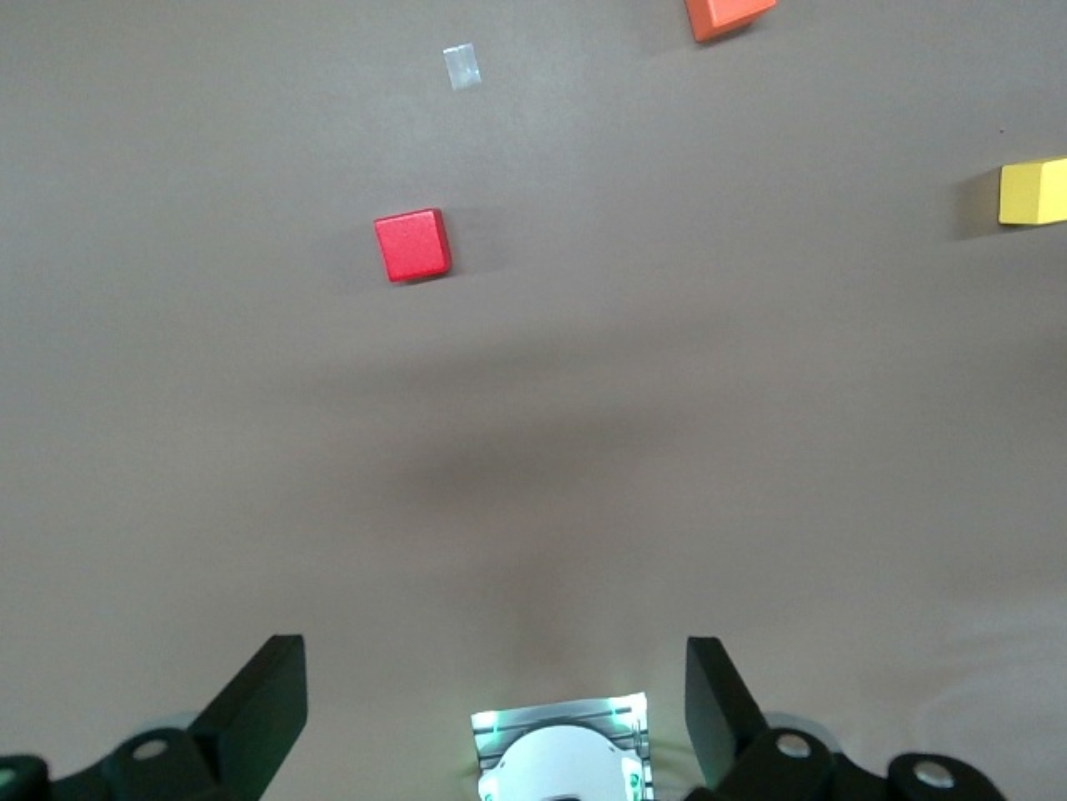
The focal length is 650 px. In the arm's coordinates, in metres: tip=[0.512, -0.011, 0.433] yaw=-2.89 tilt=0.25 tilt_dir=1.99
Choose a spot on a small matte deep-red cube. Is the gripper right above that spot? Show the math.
Small matte deep-red cube: pixel (412, 237)
Going straight down, the gripper lands at: (505, 316)
Gap right in the image ≈ -0.071 m
Gap up in the image ≈ 0.074 m
Image right, in the arm's axes = (cos(yaw), sin(yaw)) = (cos(-2.89), sin(-2.89)) = (-0.969, -0.249)
Image up, in the arm's axes = (-sin(yaw), cos(yaw)) = (0.249, -0.969)
Move = gap right × image right + gap up × image up = -0.071 × (-0.969, -0.249) + 0.074 × (0.249, -0.969) = (0.087, -0.054) m
Goal = tip + move = (0.512, -0.011) + (0.087, -0.054) = (0.599, -0.065) m
Distance to move = √(0.087² + (-0.054)²) = 0.102 m
Lined up (within 0.02 m)? 0.102 ≥ 0.02, so no
